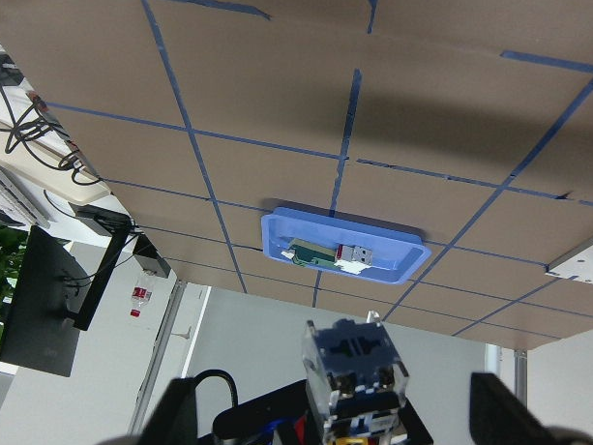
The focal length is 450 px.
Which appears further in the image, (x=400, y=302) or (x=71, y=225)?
(x=71, y=225)

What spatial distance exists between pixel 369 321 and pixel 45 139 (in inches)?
37.13

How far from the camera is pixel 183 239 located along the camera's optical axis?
3.799 feet

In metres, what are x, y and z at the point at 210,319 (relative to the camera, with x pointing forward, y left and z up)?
(2.555, 0.490, -0.553)

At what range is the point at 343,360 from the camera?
16.8cm

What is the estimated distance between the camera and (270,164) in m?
0.73

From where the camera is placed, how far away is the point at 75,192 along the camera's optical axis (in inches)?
45.65

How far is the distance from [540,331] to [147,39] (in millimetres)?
1260

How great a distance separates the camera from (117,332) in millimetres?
2569

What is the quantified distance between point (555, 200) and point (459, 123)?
232 mm

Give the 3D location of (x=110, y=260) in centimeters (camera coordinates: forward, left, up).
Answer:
(130.2, 53.8, -11.1)

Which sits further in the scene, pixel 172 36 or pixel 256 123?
pixel 256 123

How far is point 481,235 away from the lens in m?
0.81

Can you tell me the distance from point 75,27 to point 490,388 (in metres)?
0.59

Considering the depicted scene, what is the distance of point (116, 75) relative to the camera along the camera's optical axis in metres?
0.60

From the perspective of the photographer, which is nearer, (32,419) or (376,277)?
(376,277)

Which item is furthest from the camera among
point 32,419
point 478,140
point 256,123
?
point 32,419

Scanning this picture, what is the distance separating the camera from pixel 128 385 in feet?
8.11

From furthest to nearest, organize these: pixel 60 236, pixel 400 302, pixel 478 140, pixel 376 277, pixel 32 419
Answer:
1. pixel 32 419
2. pixel 60 236
3. pixel 400 302
4. pixel 376 277
5. pixel 478 140

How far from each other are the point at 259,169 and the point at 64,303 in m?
0.84

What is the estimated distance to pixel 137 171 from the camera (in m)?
0.85

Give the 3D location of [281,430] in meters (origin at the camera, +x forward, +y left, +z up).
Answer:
(0.197, 0.006, -0.091)

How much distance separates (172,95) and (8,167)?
709 millimetres
